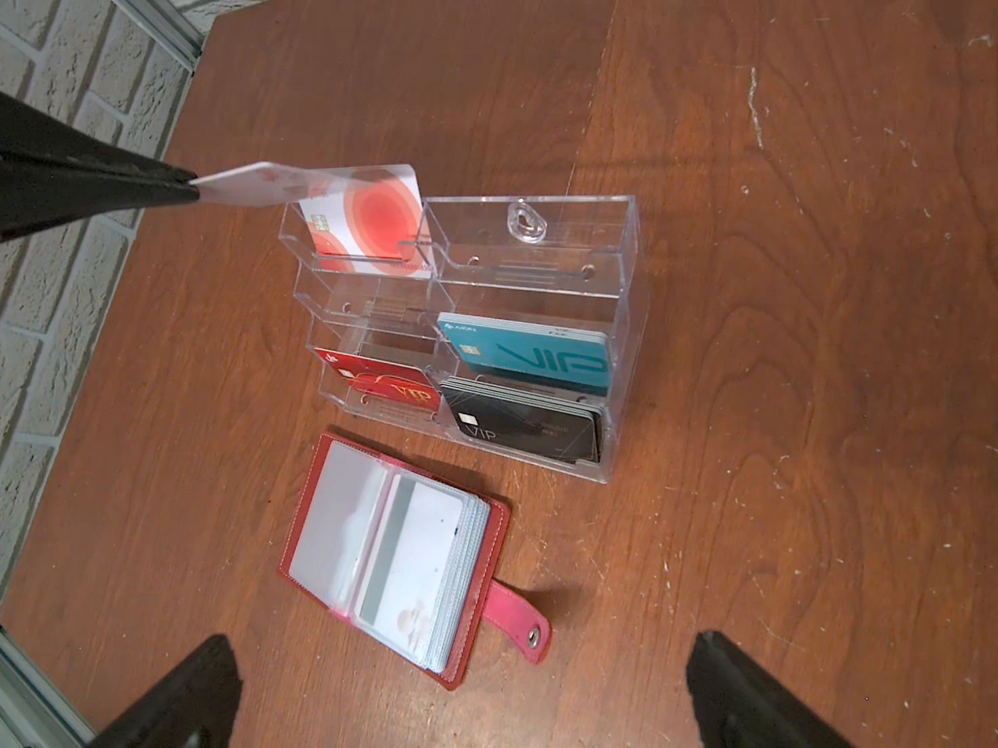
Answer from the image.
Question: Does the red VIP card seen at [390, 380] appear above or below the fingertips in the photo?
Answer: above

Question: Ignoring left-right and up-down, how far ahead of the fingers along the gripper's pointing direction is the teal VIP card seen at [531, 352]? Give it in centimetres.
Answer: about 15.3 cm

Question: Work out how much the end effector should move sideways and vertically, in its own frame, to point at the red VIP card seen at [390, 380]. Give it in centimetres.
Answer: left 4.3 cm, down 3.6 cm

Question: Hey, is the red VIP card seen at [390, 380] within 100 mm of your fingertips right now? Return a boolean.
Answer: false

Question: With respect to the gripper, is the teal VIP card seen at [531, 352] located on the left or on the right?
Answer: right

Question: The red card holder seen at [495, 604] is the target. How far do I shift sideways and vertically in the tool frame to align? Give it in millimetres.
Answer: right 22 mm, down 133 mm

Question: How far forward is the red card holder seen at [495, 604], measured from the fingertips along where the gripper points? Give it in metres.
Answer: about 0.126 m

